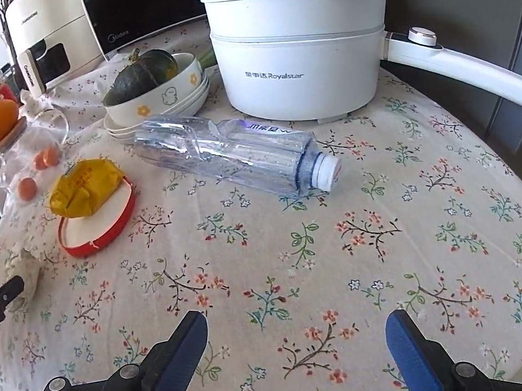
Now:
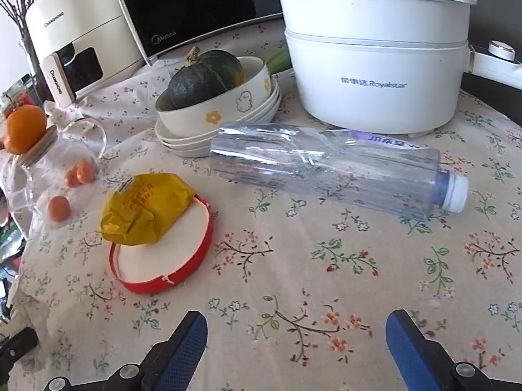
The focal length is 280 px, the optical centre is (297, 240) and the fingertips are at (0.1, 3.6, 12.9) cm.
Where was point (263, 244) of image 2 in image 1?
[166, 217]
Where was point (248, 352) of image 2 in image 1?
[140, 302]
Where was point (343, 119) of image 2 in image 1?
[253, 109]
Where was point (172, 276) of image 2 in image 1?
[97, 241]
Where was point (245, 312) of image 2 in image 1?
[143, 271]
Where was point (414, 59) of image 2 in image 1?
[309, 51]
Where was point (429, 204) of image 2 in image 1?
[303, 184]
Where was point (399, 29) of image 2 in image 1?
[293, 24]
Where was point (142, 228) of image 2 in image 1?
[80, 204]
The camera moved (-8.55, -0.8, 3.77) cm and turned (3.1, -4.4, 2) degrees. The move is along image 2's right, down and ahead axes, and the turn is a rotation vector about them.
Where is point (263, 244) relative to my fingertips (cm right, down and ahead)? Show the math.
Match in image 1: (166, 217)
Lens distortion: too large to triangulate
Depth by eye ≈ 23.8 cm
Right of the camera = (x − centre x) × depth ÷ focal length = (263 − 297) × 23.8 ÷ 280 = -2.9 cm
Down from the camera = (y − centre y) × depth ÷ focal length = (244 − 240) × 23.8 ÷ 280 = 0.3 cm
Offset = (right, down, depth) − fingertips = (-2.9, 0.3, 23.8) − (0.1, 3.6, 12.9) = (-3.0, -3.3, 10.9) cm
If I closed now, would that point be between the fingertips? no
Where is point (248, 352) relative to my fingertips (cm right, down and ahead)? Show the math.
Match in image 1: (140, 302)
Lens distortion: too large to triangulate
Depth by eye ≈ 18.5 cm
Right of the camera ≈ -3.5 cm
Down from the camera ≈ 7.9 cm
Offset = (right, down, depth) − fingertips = (-3.5, 7.9, 18.5) − (0.1, 3.6, 12.9) = (-3.6, 4.3, 5.6) cm
If I closed now, would that point be between the fingertips? no
